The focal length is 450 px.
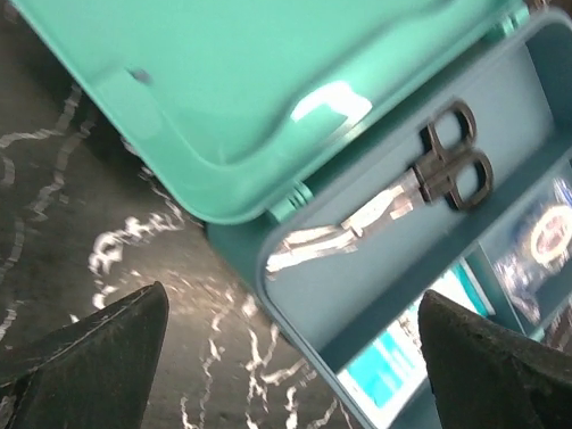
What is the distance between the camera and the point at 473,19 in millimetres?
213

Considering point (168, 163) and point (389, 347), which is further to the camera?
point (389, 347)

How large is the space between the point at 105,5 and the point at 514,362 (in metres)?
0.203

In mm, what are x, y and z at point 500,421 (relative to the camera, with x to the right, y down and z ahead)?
(42, 41, 84)

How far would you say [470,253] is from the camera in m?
0.245

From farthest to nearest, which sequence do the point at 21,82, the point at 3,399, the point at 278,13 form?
the point at 21,82 > the point at 278,13 > the point at 3,399

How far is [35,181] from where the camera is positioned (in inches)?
10.36

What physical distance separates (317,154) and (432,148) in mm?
79

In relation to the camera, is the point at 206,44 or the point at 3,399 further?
the point at 206,44

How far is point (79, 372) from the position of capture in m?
0.090

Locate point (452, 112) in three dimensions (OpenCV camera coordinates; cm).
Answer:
(8.9, -5.5, 23.9)

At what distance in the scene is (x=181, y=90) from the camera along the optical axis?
0.193 meters

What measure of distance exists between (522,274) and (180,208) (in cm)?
21.8

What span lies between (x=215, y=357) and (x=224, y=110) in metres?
0.196

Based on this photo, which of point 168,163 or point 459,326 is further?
point 168,163

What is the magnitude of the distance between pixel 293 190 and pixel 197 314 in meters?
0.162

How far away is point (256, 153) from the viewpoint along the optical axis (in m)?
0.188

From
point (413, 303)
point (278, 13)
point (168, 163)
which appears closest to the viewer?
point (168, 163)

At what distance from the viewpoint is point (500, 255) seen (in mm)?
257

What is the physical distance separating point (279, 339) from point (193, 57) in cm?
21.7

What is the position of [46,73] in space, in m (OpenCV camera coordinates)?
(-0.136, -0.080, 0.258)

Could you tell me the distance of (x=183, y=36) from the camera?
198 millimetres

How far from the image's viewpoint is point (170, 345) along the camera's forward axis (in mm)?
305
